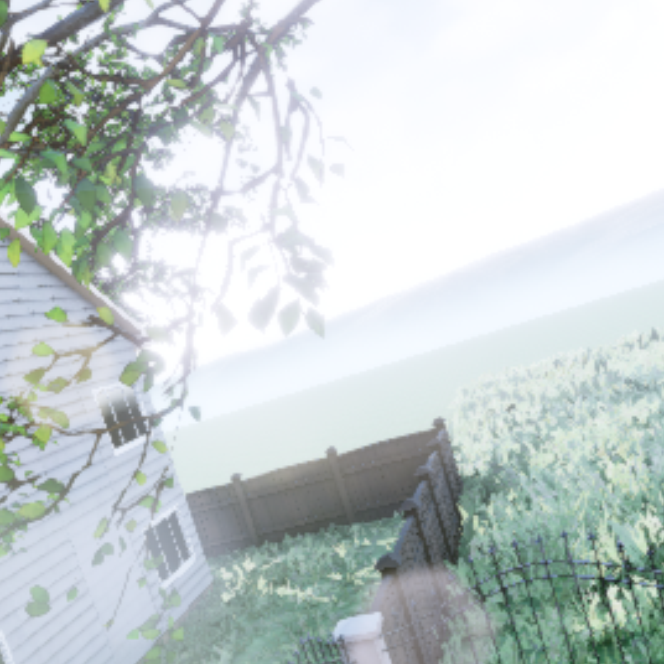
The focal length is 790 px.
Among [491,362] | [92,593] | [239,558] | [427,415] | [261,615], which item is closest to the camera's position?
[92,593]

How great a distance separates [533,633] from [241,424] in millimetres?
54488

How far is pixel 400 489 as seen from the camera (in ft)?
65.4

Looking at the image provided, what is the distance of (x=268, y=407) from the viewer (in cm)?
7418

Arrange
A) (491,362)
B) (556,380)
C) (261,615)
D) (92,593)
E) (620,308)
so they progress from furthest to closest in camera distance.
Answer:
1. (620,308)
2. (491,362)
3. (556,380)
4. (261,615)
5. (92,593)

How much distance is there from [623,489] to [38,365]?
37.7ft

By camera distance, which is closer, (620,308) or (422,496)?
(422,496)

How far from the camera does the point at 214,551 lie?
68.9ft

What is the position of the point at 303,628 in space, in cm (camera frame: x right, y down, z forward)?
(-51, 536, 1367)

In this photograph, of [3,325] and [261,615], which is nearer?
[3,325]

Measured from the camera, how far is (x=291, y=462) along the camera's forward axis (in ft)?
120

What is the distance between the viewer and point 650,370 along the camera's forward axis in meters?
29.2

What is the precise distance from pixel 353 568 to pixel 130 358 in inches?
267

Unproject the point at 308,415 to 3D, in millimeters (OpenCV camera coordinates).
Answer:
(-1831, 6067, 55659)

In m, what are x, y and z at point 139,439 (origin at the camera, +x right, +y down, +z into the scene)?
(-4.20, 2.37, 16.73)

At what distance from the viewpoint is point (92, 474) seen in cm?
1441

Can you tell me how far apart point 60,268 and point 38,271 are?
53cm

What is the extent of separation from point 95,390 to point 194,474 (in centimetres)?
2805

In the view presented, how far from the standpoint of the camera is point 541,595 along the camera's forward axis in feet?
41.4

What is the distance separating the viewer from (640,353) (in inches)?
1290

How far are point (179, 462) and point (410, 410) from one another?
57.4 feet

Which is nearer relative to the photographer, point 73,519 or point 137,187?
point 137,187

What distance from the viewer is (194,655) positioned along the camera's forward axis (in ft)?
44.0
